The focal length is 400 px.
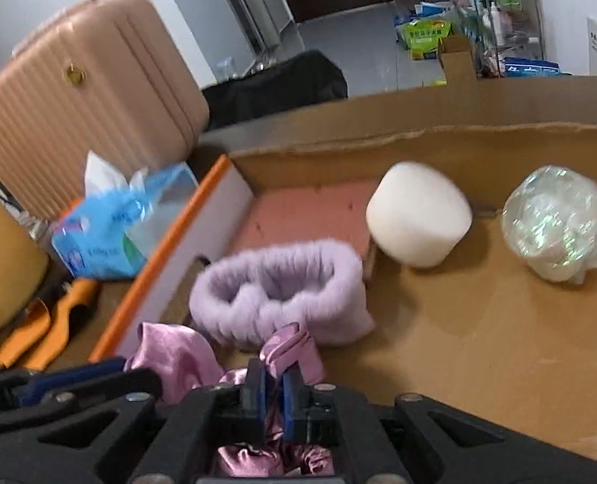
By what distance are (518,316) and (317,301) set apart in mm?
115

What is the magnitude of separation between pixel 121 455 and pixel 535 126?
25.2 centimetres

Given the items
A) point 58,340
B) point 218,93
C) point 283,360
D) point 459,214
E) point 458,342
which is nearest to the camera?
point 283,360

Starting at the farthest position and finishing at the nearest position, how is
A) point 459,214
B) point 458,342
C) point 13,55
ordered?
point 13,55 > point 459,214 > point 458,342

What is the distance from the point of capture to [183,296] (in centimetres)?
23.8

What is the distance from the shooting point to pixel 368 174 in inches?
10.50

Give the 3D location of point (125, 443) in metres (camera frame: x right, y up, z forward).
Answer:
(-0.034, -0.040, 0.066)

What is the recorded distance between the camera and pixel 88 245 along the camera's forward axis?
331 millimetres

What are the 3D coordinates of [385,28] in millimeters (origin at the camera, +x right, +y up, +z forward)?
(774, 1864, 3048)

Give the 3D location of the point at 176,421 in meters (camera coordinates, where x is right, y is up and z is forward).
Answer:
(-0.025, -0.038, 0.075)

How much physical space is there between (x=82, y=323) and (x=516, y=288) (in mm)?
357

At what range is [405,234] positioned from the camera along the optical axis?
0.222m

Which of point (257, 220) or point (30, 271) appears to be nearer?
point (257, 220)

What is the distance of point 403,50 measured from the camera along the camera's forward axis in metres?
2.553

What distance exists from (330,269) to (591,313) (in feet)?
0.508

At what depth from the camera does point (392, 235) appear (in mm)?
225

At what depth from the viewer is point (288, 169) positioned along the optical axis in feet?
0.944

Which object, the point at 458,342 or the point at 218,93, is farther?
the point at 218,93

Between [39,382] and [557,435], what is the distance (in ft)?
0.786

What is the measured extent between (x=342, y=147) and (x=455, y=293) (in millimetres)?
119

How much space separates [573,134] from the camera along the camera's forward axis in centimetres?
19.3

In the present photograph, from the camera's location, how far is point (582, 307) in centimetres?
18.3

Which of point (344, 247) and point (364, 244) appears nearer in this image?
point (344, 247)
